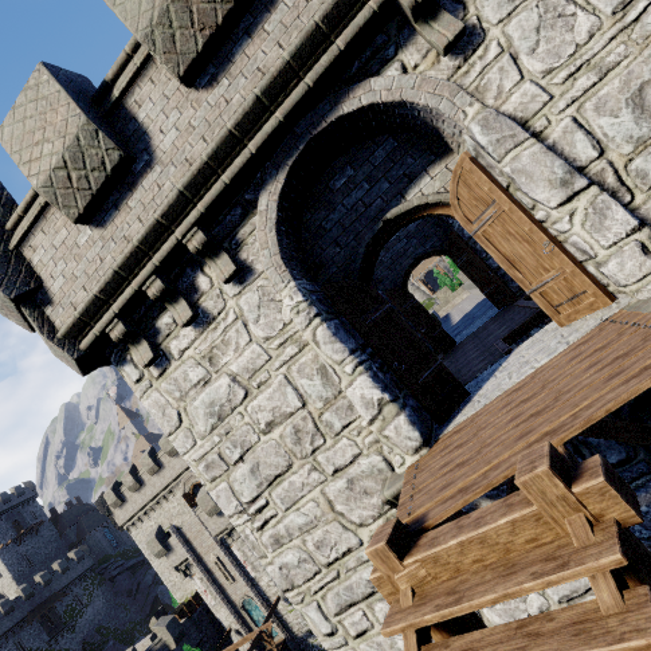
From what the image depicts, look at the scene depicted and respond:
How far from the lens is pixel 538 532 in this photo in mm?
2883

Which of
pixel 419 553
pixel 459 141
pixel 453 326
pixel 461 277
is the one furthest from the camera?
pixel 461 277

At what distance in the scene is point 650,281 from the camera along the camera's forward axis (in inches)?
193

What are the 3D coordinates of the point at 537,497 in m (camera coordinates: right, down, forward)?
(1.33, 1.10, 2.82)

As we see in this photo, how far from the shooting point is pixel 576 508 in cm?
273

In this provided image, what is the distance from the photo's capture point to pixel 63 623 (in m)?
56.8

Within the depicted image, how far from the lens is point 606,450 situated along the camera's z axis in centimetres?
530

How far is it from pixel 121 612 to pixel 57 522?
20173 millimetres

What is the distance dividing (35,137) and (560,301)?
7.69 metres

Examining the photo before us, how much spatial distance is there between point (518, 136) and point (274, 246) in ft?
10.5

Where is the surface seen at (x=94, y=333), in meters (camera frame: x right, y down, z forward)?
(-3.73, 0.13, 6.60)

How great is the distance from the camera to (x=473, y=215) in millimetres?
6336

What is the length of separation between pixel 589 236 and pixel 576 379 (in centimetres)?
177

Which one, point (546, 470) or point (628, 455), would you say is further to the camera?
point (628, 455)

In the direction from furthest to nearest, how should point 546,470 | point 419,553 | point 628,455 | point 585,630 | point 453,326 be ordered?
point 453,326, point 628,455, point 419,553, point 546,470, point 585,630

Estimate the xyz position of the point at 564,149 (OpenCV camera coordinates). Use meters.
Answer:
(2.68, -1.99, 5.22)

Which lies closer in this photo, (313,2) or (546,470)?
(546,470)

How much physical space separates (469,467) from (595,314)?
9.62 feet

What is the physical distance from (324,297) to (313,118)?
250 cm

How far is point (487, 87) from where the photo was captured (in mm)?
5376

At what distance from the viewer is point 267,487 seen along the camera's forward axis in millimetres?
6461

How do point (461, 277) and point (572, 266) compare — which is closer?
point (572, 266)

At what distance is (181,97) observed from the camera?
5862 millimetres
